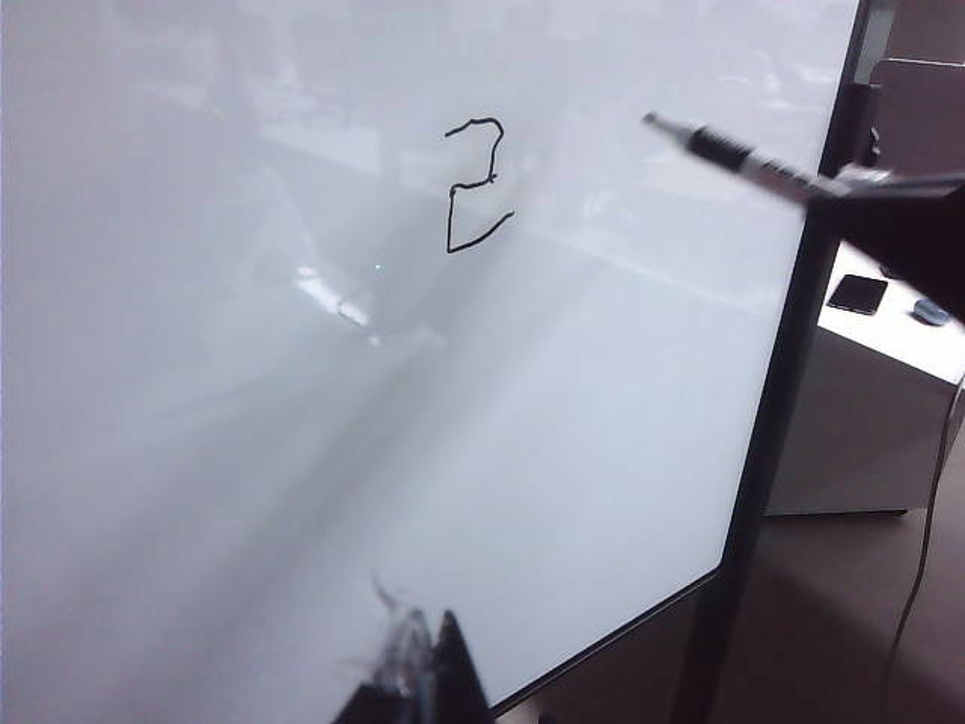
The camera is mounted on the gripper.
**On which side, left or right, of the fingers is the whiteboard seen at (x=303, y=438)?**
left

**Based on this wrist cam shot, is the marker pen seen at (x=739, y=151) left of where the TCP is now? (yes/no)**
no

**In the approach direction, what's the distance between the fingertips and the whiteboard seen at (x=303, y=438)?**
22.0 cm

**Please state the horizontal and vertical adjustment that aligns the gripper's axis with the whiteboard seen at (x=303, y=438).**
left 9.0 cm, down 12.2 cm

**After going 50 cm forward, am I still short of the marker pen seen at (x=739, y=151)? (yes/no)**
no

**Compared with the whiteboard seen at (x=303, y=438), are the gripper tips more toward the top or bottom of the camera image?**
bottom

